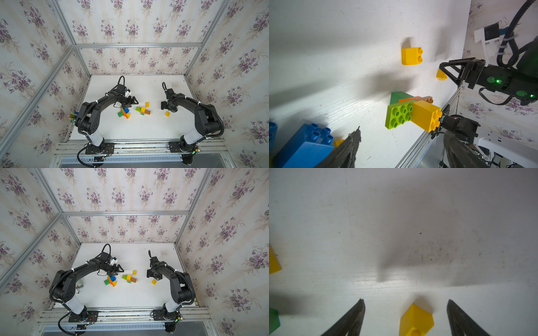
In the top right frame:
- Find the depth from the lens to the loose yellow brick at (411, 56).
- 19.2 centimeters
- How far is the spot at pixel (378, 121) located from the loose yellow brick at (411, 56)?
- 14.3 centimeters
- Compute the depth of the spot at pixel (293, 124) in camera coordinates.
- 10.5 centimeters
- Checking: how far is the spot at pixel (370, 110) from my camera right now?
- 17.5 centimeters
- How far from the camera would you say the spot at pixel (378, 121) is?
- 19.4 centimeters
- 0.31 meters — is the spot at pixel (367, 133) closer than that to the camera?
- Yes
